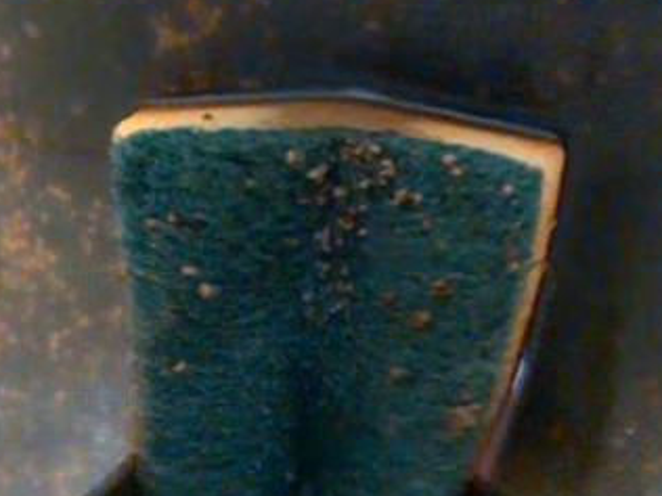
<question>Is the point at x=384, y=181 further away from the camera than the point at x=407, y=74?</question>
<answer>nope</answer>
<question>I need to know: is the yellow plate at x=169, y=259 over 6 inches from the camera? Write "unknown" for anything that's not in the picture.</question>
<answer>unknown</answer>
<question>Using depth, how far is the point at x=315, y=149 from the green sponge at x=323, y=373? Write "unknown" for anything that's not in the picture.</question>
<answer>1.0 inches</answer>
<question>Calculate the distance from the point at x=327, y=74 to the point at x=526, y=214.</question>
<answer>1.5 inches</answer>
